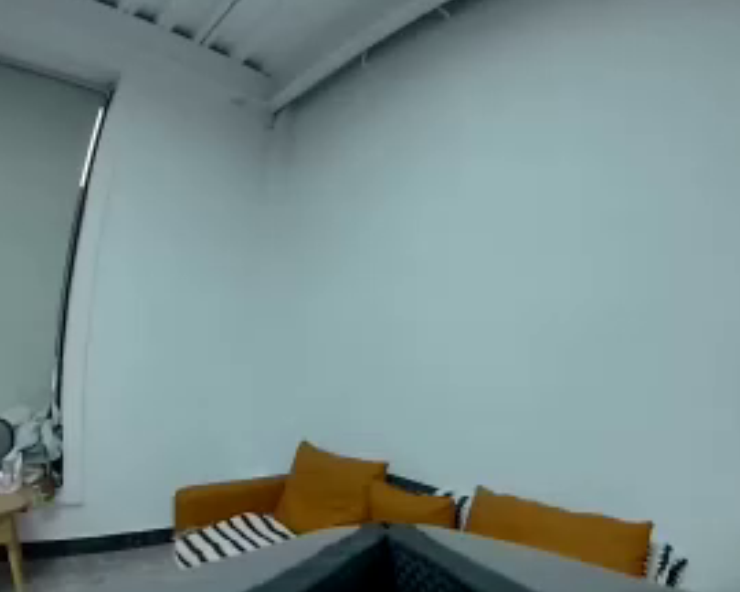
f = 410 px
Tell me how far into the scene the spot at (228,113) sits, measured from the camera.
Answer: 264 cm
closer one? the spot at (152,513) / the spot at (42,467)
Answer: the spot at (42,467)
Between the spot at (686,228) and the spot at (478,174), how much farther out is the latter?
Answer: 59 cm
